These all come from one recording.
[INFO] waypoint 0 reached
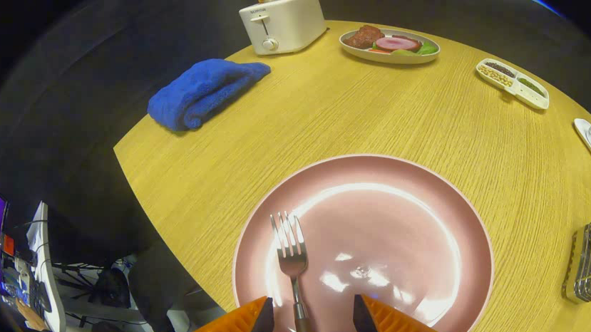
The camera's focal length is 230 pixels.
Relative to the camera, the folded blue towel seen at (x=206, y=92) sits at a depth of 0.308m.
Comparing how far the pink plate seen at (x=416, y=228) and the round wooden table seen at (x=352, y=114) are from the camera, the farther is the round wooden table.
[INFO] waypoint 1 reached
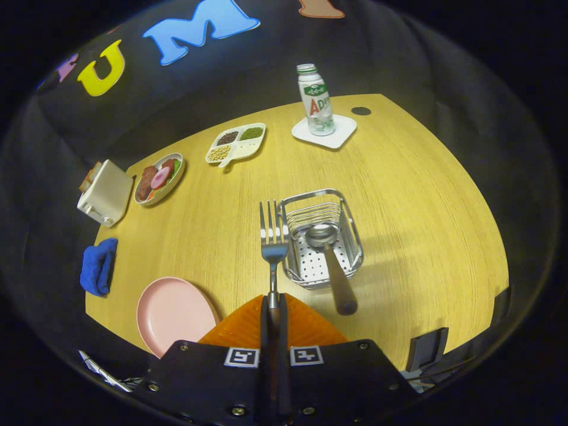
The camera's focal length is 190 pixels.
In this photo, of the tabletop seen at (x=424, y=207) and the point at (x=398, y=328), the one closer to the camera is the point at (x=398, y=328).
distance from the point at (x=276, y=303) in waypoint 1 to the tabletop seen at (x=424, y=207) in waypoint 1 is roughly 0.260m
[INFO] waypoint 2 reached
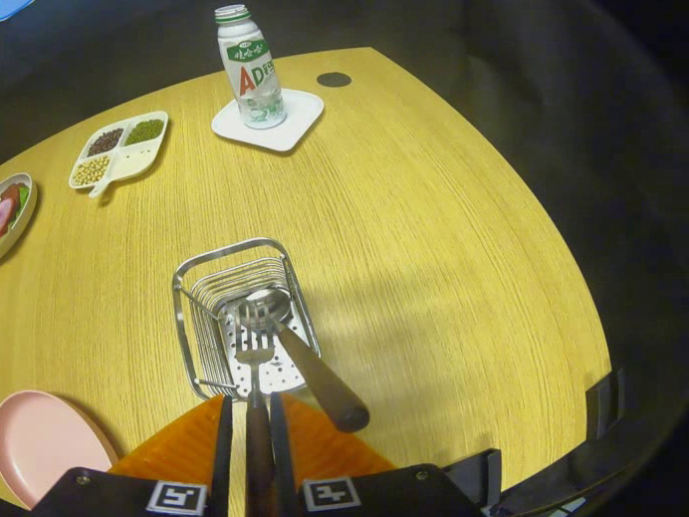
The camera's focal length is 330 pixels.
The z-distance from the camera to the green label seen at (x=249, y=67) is 0.297m.
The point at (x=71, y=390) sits 0.199m from the camera.
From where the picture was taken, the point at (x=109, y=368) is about 0.217m away.
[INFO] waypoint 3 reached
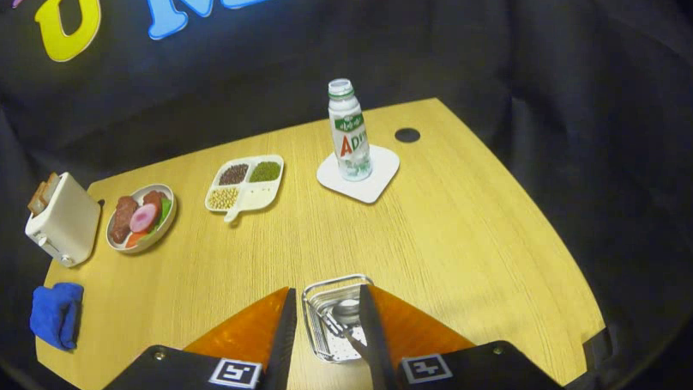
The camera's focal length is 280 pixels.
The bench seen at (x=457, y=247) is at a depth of 0.362m.
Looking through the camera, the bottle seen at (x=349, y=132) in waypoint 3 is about 0.431m away.
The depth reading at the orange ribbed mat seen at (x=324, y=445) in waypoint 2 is 0.093m.
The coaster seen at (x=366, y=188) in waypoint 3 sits 0.477m from the camera.
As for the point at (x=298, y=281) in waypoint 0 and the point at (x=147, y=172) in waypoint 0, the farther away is the point at (x=147, y=172) in waypoint 0.
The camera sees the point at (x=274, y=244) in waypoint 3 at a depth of 0.421m.
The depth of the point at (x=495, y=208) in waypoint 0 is 0.150m.
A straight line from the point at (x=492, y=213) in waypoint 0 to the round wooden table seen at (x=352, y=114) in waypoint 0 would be 0.196m long.
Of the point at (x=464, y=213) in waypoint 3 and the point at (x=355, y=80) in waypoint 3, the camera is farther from the point at (x=355, y=80) in waypoint 3.
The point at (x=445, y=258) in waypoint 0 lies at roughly 0.131m from the camera.
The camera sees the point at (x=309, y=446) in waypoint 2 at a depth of 0.091m.
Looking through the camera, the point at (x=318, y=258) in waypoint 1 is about 0.235m away.
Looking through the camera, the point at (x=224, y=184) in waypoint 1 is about 0.395m away.
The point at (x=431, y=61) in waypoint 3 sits 0.619m from the camera.
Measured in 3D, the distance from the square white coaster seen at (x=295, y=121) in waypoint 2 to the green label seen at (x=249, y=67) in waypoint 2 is 0.104m.
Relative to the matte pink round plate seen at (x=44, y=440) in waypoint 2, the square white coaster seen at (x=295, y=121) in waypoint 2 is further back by 0.224m.
